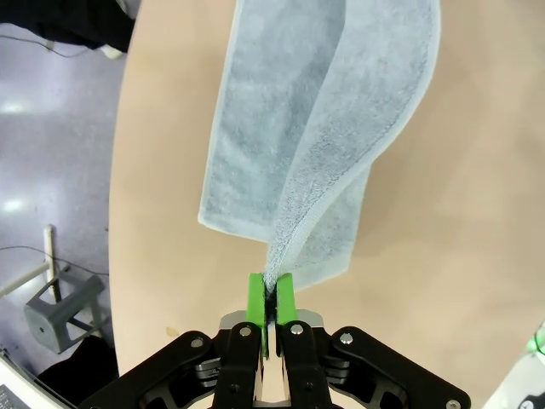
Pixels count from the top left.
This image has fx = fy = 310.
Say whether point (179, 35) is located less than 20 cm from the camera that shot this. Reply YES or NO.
NO
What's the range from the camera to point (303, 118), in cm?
around 27.9 cm
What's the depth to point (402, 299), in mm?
around 311 mm
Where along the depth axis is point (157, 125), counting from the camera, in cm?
around 31.1 cm
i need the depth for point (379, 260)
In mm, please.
around 305 mm
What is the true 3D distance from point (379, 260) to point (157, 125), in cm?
around 27.6 cm
